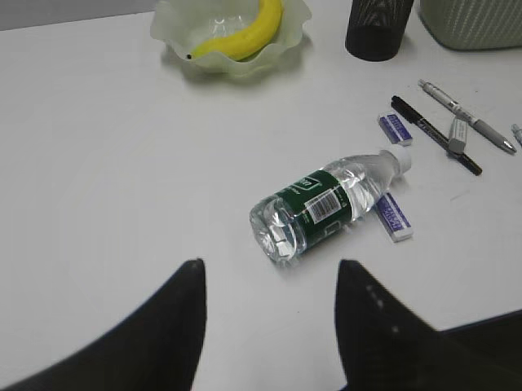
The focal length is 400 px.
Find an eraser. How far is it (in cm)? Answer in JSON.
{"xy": [388, 121], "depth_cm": 47.6}
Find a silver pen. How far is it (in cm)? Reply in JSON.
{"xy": [434, 91], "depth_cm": 51.5}
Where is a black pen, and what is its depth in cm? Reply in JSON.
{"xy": [400, 105], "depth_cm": 49.8}
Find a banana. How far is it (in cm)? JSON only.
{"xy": [240, 45], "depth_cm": 53.8}
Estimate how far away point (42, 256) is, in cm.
38.3
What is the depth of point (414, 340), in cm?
7.7
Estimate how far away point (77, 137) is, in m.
0.48
